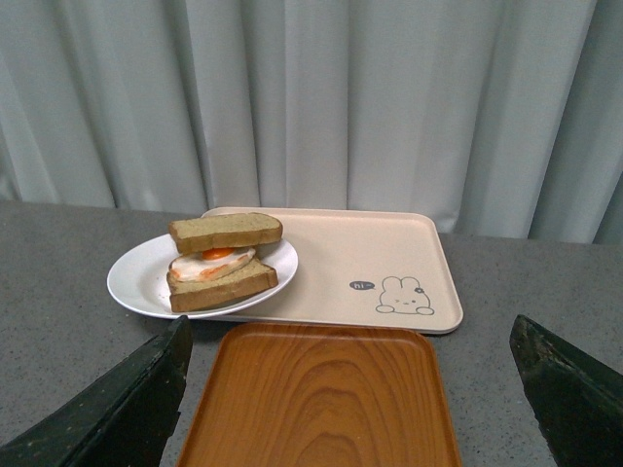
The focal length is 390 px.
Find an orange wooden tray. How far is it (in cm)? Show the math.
Position in the image: (316, 398)
Endpoints: (202, 395), (444, 395)
Apparent size = 444 - 202 = 242 px
Real size ~ 22.4 cm
Distance from the camera = focal length * real size / apparent size = 390 * 22.4 / 242 = 36.1 cm
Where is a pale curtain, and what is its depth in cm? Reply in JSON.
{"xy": [311, 97], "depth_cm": 54.4}
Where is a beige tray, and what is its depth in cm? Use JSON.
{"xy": [389, 243], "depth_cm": 58.3}
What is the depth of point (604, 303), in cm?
47.2
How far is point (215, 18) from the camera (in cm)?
50.2
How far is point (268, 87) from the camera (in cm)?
56.8
